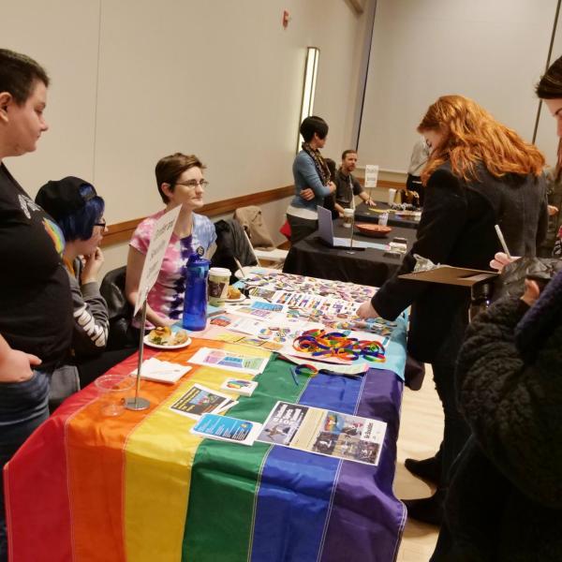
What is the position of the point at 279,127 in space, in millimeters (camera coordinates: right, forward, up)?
(-15, 5785, 1610)

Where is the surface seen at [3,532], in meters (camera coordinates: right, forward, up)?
(-0.69, 1.37, -0.62)

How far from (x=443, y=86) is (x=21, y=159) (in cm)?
779

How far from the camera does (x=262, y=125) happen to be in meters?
5.22

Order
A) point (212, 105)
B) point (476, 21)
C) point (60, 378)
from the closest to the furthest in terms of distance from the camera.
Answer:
point (60, 378)
point (212, 105)
point (476, 21)

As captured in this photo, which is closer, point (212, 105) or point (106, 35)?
point (106, 35)

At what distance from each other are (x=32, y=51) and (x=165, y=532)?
6.30 ft

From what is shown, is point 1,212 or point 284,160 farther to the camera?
point 284,160

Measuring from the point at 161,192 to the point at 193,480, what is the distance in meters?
1.50

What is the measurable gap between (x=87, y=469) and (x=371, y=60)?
29.1 ft

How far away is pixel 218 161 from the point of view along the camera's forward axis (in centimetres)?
428

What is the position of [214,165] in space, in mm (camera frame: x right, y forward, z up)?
(-506, 4215, 886)

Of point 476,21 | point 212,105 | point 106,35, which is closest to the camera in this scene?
point 106,35

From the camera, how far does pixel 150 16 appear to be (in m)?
2.96

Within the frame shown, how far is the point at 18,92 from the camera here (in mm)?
1254

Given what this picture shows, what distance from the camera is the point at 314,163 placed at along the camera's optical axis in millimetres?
4742

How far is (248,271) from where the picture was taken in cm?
260

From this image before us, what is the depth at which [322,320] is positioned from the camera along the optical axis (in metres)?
1.95

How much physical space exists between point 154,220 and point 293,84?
4.27m

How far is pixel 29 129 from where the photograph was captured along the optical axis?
50.8 inches

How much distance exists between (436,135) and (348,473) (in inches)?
47.2

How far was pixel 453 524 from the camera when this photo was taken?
2.90 feet
